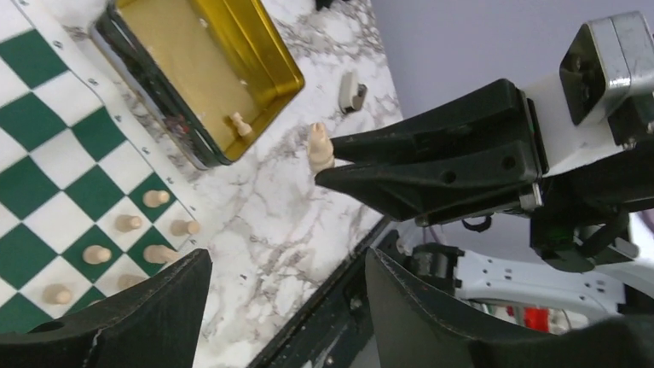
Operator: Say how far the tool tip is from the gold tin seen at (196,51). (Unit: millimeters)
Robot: About 336 mm
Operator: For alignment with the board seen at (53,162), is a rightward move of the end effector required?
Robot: Nope
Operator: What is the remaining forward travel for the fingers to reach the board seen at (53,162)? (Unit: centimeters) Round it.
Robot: About 14 cm
